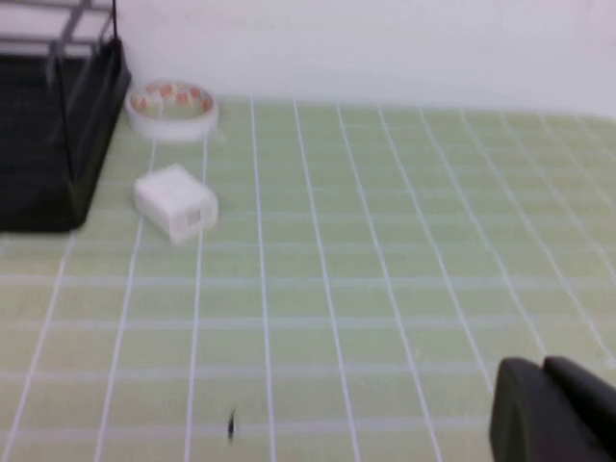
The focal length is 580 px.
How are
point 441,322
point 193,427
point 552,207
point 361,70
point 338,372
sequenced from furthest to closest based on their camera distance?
point 361,70
point 552,207
point 441,322
point 338,372
point 193,427

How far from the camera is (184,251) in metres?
0.458

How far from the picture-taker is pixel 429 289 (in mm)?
460

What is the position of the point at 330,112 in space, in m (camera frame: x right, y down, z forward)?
(0.028, -0.149, 0.663)

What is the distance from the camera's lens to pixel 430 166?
59.7 centimetres

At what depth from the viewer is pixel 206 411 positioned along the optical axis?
354mm

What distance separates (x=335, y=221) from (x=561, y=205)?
23.2cm

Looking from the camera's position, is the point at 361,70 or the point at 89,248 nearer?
the point at 89,248

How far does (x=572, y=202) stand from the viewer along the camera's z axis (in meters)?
0.579

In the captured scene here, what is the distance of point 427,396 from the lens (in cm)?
38.2

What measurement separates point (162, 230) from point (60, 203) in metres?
0.077

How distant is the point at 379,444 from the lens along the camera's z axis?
0.352m

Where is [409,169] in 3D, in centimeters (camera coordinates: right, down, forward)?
(10.4, -7.4, 58.9)

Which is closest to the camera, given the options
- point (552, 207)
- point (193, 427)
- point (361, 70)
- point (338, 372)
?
point (193, 427)

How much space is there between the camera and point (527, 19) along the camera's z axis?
0.666 metres

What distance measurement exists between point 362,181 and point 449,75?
227 mm

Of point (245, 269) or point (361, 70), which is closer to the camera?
point (245, 269)

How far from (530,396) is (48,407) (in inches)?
12.53

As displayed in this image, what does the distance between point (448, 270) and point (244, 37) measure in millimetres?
356

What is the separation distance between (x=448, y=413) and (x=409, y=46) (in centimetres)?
44.9

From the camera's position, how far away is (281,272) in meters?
0.453

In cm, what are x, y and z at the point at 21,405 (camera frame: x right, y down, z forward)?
(-16.6, 9.5, 34.3)

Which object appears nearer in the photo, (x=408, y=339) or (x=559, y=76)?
(x=408, y=339)
